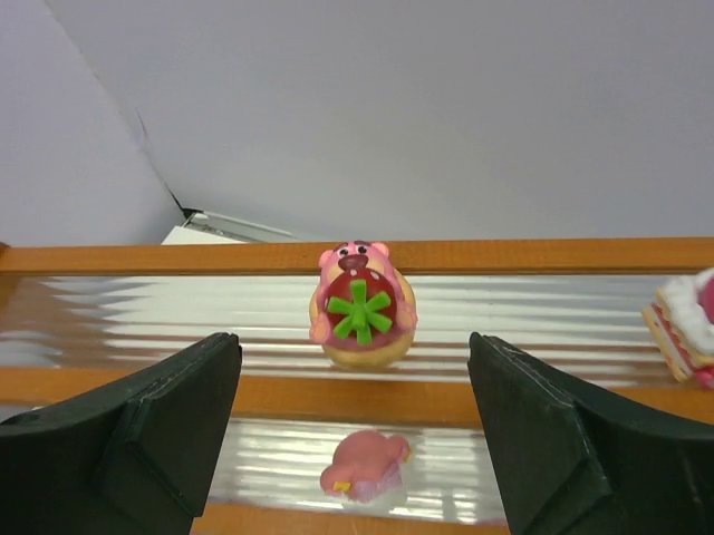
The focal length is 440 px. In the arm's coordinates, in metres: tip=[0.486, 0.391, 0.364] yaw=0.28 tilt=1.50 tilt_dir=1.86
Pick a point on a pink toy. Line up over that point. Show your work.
Pink toy: pixel (363, 470)
Going straight down, the gripper lands at: (366, 388)
Gap right in the picture ≈ -0.012 m
Gap up in the picture ≈ -0.019 m
Picture right, in the arm's axes = (cos(yaw), sin(yaw)) = (cos(0.28), sin(0.28)) = (0.961, 0.276)
Picture up, in the arm's axes = (-sin(yaw), cos(yaw)) = (-0.276, 0.961)
Move = gap right × picture right + gap up × picture up = -0.012 × (0.961, 0.276) + (-0.019) × (-0.276, 0.961) = (-0.006, -0.022) m
New position = tip + move = (0.486, 0.391) + (-0.006, -0.022) = (0.480, 0.369) m
Distance to move = √((-0.006)² + (-0.022)²) = 0.023 m
Lined up before moving (within 0.02 m)? 0.023 ≥ 0.02, so no
